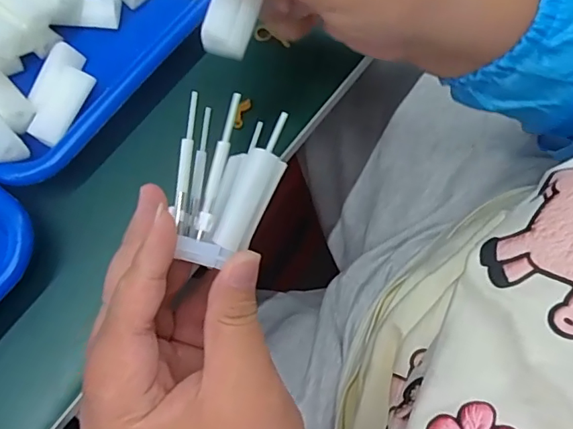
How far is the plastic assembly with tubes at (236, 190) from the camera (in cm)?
22.1
